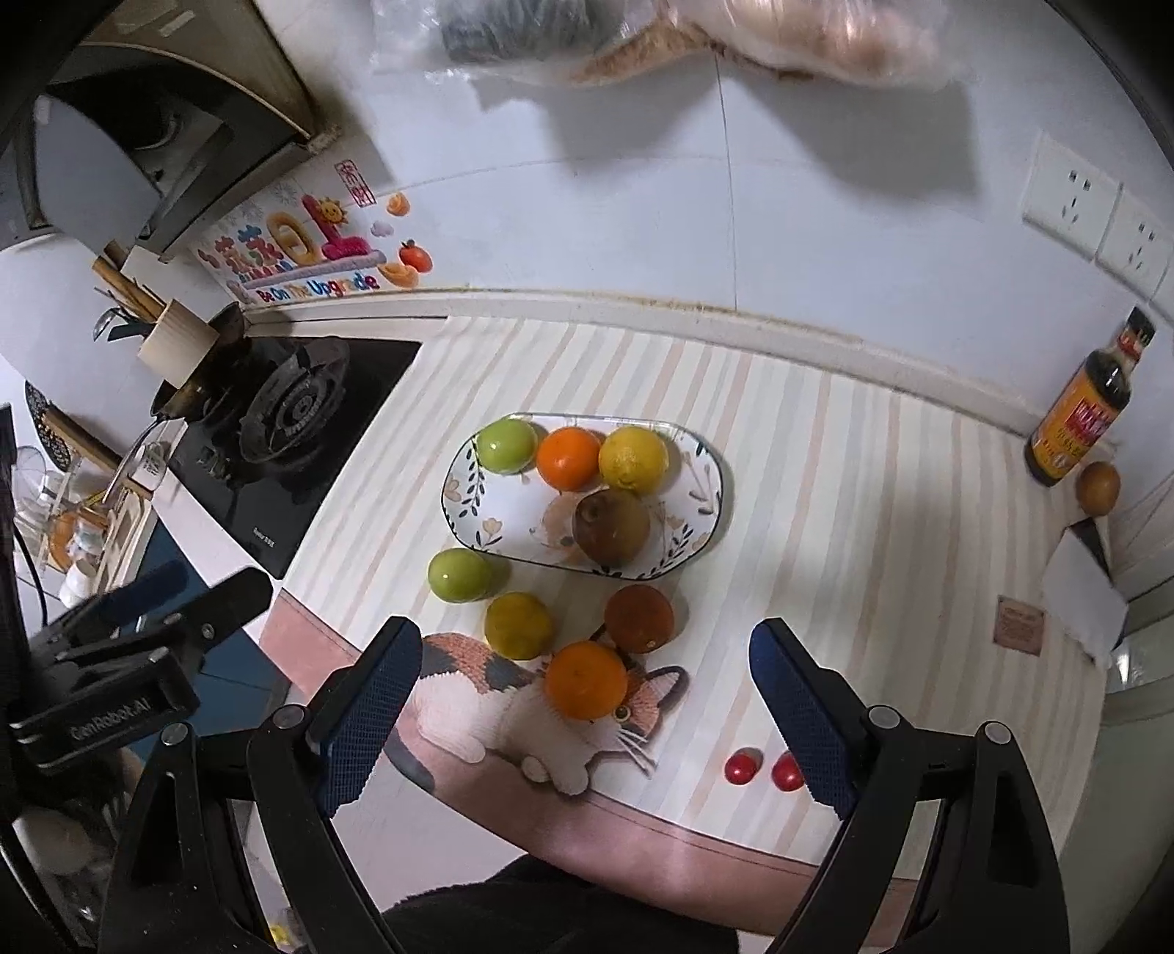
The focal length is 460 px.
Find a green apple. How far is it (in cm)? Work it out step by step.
Pixel: (461, 577)
Edge pixels: (457, 547), (462, 602)
Span in pixels = √((462 - 457)² + (602 - 547)²) = 55 px
Actual span ≈ 5.0 cm
Distance from the camera = focal length × actual span / span in pixels = 460 × 5.0 / 55 = 41.8 cm
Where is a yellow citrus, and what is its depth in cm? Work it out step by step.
Pixel: (518, 624)
Edge pixels: (483, 626), (556, 626)
Span in pixels = 556 - 483 = 73 px
Actual span ≈ 6.0 cm
Distance from the camera = focal length × actual span / span in pixels = 460 × 6.0 / 73 = 37.8 cm
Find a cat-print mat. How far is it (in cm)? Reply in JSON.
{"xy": [514, 705], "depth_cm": 37.1}
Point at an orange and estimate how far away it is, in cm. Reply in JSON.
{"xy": [585, 679], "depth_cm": 32.2}
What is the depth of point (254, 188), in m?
0.361
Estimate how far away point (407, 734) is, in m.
0.378
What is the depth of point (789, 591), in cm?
35.9
